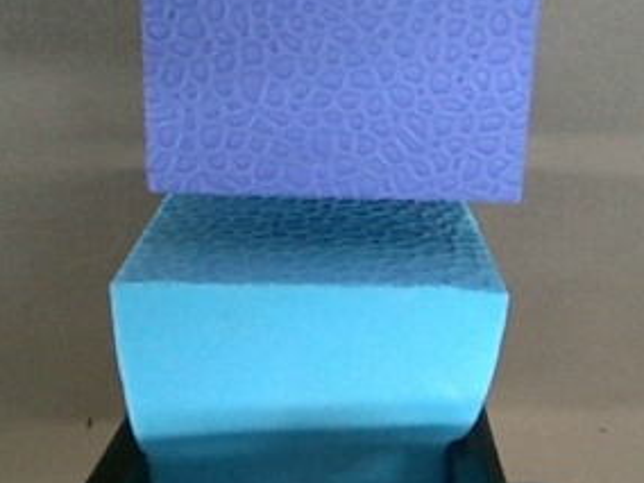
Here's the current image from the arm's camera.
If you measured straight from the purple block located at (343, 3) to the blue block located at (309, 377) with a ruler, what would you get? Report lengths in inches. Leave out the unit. 2.2
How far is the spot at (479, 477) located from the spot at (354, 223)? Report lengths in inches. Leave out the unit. 1.7
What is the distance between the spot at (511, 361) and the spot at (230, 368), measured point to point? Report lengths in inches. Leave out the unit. 3.8
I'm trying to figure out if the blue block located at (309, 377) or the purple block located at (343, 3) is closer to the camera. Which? purple block
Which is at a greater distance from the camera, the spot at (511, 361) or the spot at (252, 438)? spot at (511, 361)
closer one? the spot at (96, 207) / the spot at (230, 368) spot at (230, 368)
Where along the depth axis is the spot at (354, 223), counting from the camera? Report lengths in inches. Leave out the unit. 5.8
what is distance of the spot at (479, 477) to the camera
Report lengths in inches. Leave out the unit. 5.3
